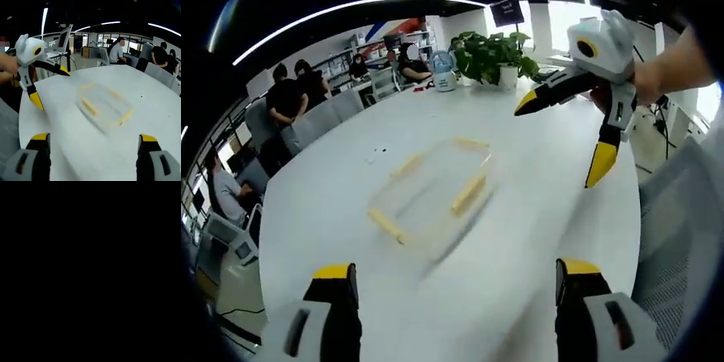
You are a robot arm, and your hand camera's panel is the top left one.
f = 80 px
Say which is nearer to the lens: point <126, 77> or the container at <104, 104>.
I'd say the container at <104, 104>.

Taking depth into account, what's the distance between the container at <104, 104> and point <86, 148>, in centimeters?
Around 18.9 cm.

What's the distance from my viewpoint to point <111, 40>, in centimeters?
Approximately 387.5 cm.

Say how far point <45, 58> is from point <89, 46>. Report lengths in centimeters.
Somewhere around 546.9 cm.

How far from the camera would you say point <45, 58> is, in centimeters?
It's 21.7 cm away.

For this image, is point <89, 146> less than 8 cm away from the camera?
No.

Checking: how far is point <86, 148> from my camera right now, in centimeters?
Point <86, 148> sits about 17.0 cm away.

